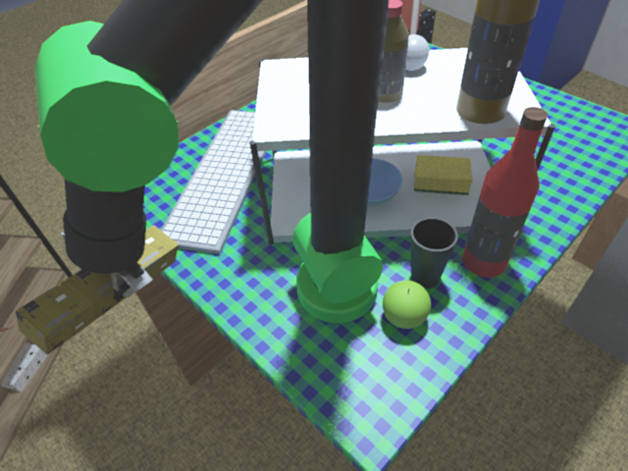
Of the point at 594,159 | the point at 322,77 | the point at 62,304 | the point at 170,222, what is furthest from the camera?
the point at 594,159

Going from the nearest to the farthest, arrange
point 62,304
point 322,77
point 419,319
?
point 322,77, point 62,304, point 419,319

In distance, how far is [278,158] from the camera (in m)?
1.017

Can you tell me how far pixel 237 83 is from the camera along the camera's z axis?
3.763 ft

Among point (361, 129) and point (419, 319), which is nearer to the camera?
point (361, 129)

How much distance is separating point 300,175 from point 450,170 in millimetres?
299

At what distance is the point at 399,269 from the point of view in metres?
0.824

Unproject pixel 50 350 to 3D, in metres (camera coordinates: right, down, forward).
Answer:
(-0.288, 0.126, 0.514)

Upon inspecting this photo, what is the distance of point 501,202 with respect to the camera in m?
0.677

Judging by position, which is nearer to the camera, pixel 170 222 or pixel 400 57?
pixel 400 57

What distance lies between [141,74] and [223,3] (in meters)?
0.084

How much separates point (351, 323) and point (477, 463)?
1.029 m

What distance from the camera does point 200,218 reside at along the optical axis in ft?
2.983

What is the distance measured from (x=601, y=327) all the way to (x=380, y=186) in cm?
121.3

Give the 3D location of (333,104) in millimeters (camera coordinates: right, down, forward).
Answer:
(20, -138, 497)

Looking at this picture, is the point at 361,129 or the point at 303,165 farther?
the point at 303,165

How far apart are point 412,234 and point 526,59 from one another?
216.1 cm

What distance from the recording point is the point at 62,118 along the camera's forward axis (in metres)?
0.349

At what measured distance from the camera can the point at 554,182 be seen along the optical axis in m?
0.949

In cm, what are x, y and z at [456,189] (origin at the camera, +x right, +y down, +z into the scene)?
(27.4, -8.8, 90.4)

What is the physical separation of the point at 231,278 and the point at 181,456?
1.004 metres

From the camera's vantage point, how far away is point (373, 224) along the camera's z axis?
0.874m

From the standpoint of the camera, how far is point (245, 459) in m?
1.524
